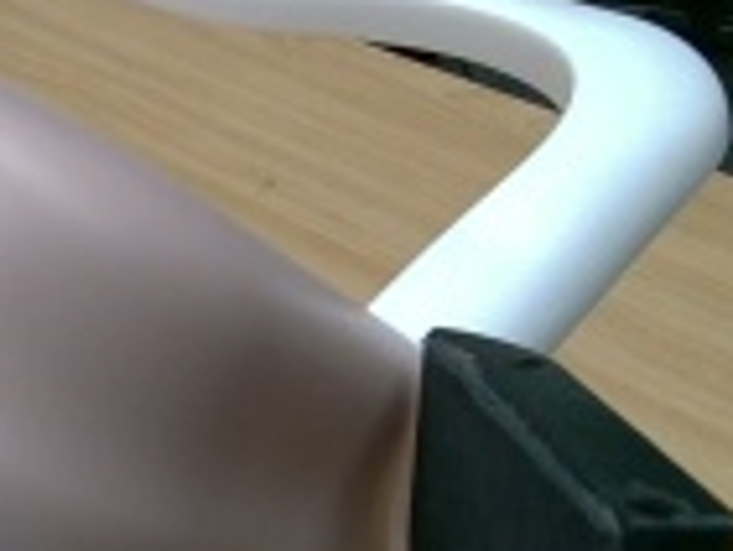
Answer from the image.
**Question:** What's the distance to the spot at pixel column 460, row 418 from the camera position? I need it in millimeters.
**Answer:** The spot at pixel column 460, row 418 sits 94 millimeters from the camera.

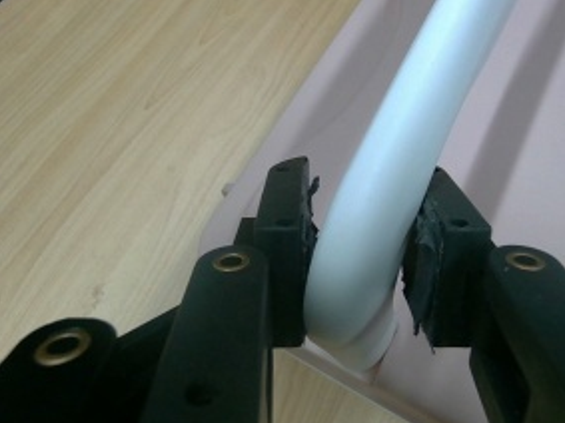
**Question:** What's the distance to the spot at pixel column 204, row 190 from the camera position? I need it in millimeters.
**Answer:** The spot at pixel column 204, row 190 sits 337 millimeters from the camera.

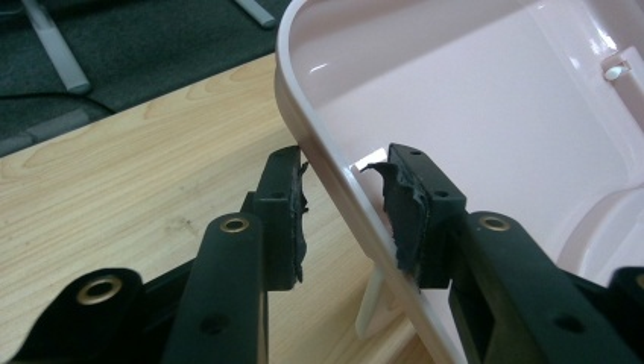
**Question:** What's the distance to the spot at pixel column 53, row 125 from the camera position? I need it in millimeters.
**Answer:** The spot at pixel column 53, row 125 sits 1050 millimeters from the camera.

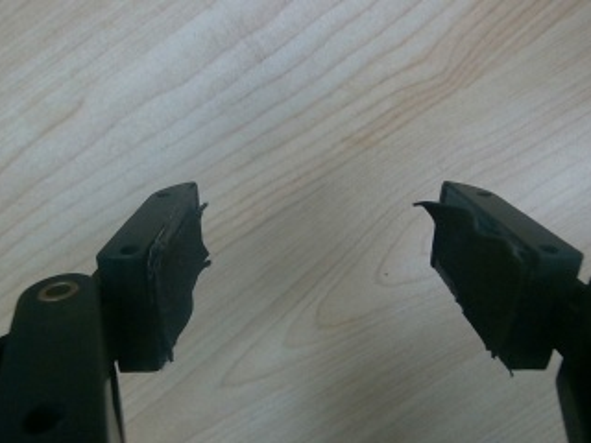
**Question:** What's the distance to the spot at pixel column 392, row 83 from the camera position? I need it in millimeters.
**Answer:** The spot at pixel column 392, row 83 sits 158 millimeters from the camera.

